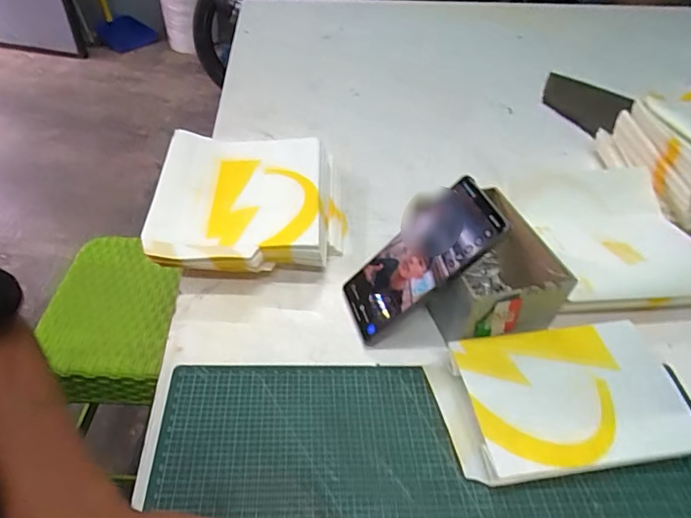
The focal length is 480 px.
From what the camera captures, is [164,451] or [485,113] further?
[485,113]

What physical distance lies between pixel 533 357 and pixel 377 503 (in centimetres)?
17.8

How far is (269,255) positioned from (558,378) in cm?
27.9

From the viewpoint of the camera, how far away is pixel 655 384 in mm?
410

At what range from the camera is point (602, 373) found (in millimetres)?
408

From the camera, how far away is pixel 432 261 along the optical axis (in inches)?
16.57

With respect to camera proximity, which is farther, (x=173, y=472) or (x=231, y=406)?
(x=231, y=406)

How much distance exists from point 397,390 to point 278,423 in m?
0.105

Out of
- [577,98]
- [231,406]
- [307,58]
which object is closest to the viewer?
[231,406]

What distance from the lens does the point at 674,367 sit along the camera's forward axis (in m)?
0.462

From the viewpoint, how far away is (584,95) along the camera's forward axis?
905 mm

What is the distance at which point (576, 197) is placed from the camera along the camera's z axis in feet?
1.870

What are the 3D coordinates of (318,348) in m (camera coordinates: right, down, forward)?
(-0.026, 0.082, 0.437)

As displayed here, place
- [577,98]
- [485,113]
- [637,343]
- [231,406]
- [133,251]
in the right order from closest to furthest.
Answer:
[231,406], [637,343], [133,251], [577,98], [485,113]

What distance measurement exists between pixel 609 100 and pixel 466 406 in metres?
0.744

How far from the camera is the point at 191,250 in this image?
1.502ft

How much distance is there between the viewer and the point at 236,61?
48.32 inches

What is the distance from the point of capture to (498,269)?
0.491 metres

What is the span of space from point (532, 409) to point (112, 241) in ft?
2.397

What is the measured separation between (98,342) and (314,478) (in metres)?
0.478

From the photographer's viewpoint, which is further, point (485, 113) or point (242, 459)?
point (485, 113)

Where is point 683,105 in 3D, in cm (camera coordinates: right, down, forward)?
(45.1, -20.6, 67.1)

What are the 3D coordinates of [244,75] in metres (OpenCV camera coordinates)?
(-0.268, -0.485, 1.240)
